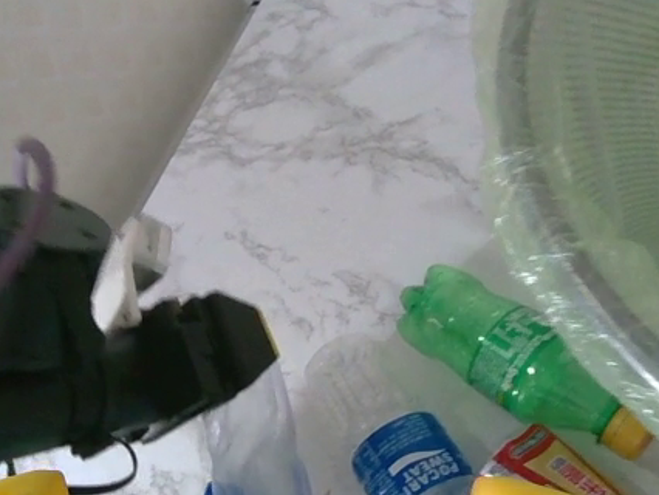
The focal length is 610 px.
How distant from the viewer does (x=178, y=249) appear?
2.050 ft

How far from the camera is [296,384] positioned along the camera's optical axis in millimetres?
487

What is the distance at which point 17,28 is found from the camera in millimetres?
605

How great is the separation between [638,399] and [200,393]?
22.4 cm

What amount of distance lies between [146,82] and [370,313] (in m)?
0.444

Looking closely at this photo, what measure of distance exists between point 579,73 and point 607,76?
1.11 inches

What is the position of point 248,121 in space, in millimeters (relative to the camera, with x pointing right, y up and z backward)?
(-89, 137, -664)

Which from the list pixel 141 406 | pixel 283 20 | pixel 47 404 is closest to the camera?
pixel 47 404

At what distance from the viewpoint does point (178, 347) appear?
0.310 metres

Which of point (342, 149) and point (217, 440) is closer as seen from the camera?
point (217, 440)

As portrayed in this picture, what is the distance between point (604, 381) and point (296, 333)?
0.391 m

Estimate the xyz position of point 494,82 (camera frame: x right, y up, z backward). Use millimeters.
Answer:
(44, 44, -171)

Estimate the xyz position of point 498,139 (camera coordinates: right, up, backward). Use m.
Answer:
(0.043, 0.027, -0.162)

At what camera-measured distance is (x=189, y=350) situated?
0.309 m

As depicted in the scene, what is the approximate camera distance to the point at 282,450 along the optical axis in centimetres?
37.1

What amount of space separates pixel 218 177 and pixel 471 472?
0.405m

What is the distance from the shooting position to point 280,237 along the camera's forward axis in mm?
567

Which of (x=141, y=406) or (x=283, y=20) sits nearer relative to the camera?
(x=141, y=406)

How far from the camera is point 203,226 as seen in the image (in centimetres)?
62.3

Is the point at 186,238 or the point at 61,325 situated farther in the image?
the point at 186,238

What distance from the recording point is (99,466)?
544 millimetres

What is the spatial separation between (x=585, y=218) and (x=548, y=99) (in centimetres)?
4.2

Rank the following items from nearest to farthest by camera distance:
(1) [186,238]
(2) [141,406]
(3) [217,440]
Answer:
(2) [141,406]
(3) [217,440]
(1) [186,238]
